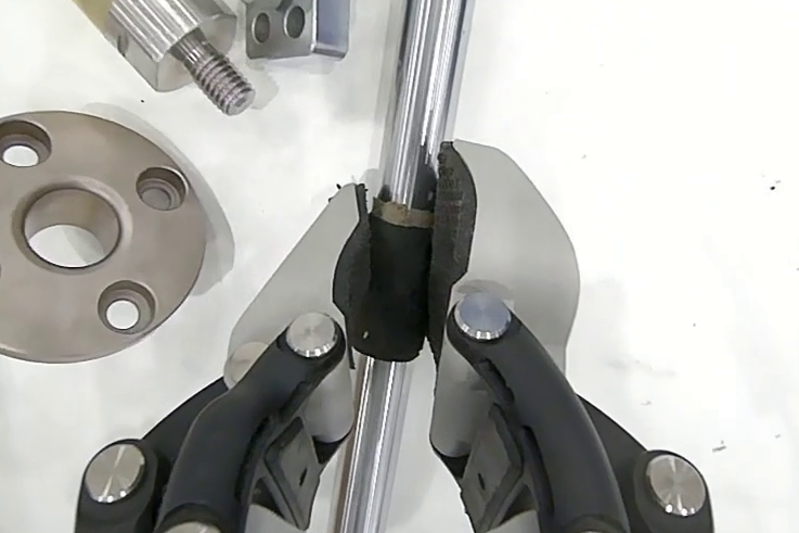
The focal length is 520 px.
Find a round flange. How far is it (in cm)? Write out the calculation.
Position in the image: (20, 181)
Edges: (58, 112), (58, 362)
Apparent size = 362 - 112 = 250 px
Actual size ~ 5.6 cm
Distance from the camera = focal length * actual size / apparent size = 520 * 5.6 / 250 = 11.6 cm
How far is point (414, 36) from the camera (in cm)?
11.8
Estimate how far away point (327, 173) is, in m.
0.129
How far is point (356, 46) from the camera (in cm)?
12.4
